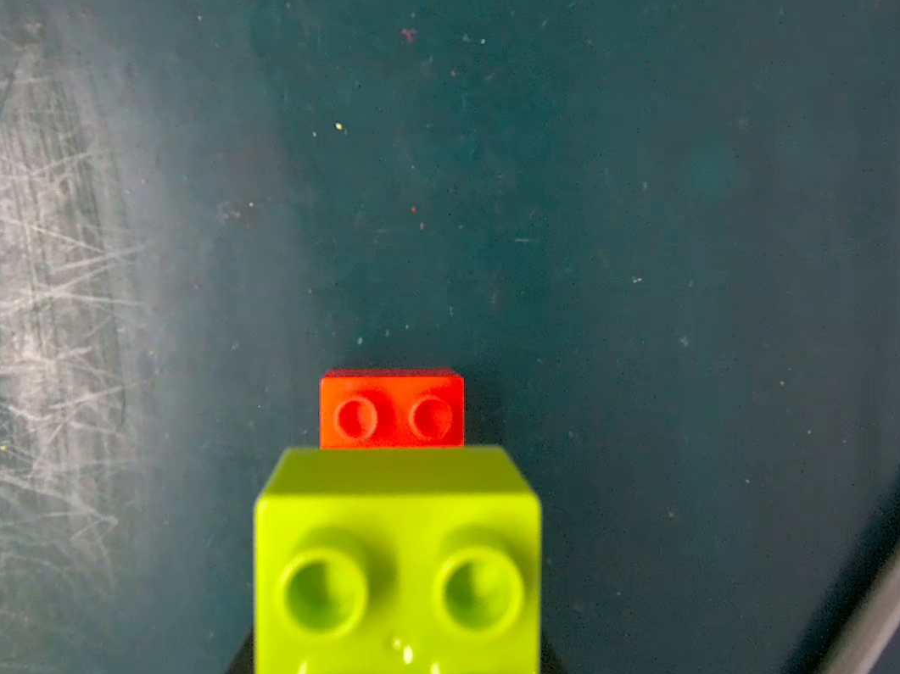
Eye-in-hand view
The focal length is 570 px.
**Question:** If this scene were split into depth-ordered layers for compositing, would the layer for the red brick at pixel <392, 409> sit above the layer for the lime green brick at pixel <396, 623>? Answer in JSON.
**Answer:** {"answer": "no"}

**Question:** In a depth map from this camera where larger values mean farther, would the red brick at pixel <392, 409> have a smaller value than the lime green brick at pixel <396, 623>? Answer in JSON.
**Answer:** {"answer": "no"}

